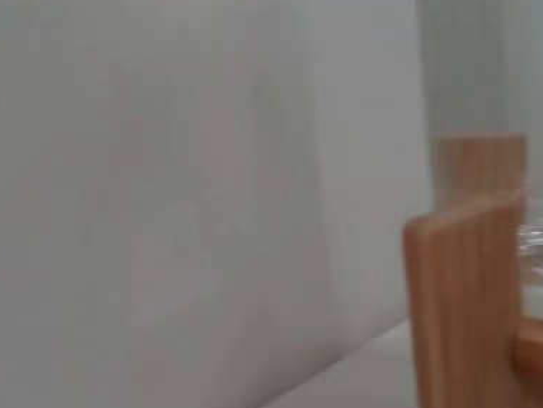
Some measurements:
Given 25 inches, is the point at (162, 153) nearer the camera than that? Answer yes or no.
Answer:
Yes.
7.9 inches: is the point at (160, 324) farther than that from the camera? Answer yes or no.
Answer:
Yes.
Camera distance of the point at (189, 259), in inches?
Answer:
16.4 inches.
